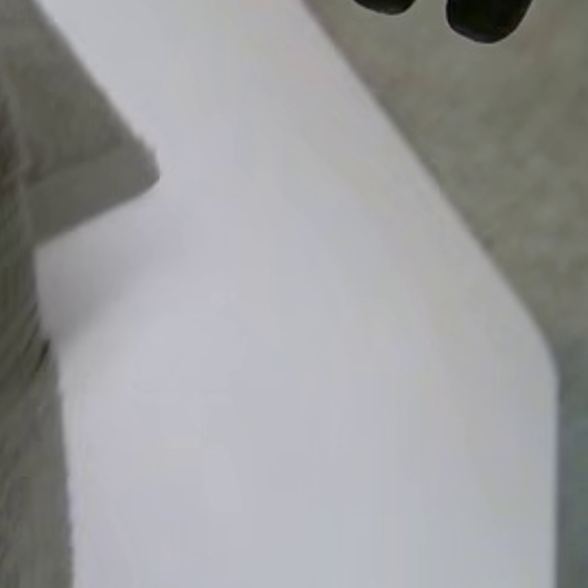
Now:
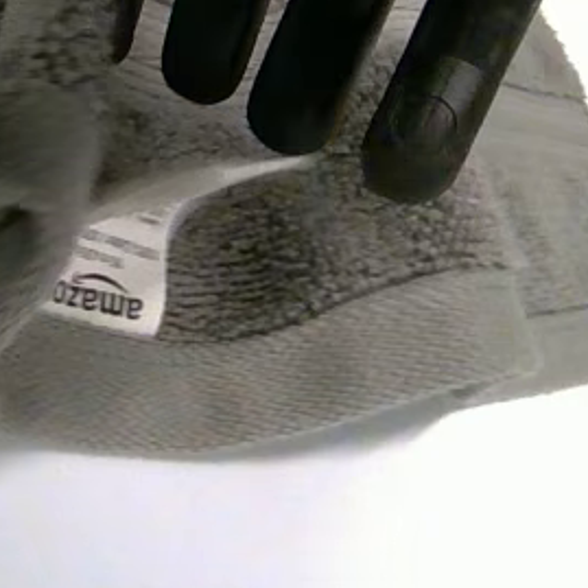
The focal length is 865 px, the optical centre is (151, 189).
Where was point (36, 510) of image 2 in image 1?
out of view
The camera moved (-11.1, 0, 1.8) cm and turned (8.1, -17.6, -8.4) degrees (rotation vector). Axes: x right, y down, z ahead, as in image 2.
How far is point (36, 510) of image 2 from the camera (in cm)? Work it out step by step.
In image 1: out of view, so can't triangulate
Estimated depth ≈ 17.3 cm
